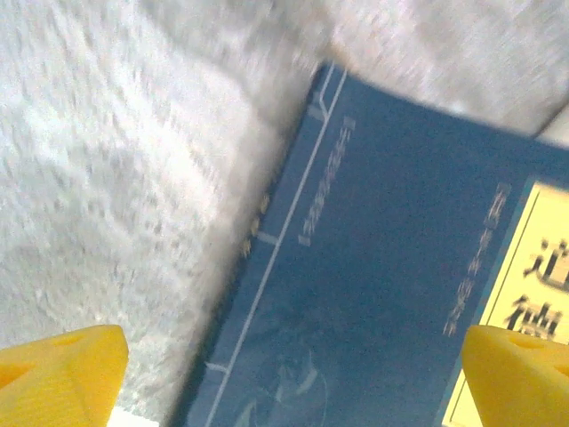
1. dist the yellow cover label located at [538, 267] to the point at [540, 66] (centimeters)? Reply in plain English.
Going straight from the yellow cover label located at [538, 267] to the point at [540, 66] covers 17.0 cm.
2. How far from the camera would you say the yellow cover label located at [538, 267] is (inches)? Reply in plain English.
Relative to the camera, the yellow cover label located at [538, 267] sits at a depth of 4.7 in.
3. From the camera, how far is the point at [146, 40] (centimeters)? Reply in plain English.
The distance between the lens and the point at [146, 40] is 11.5 cm.
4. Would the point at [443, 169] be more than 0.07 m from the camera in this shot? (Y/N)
Y.
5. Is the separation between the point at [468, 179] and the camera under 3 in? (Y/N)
N.
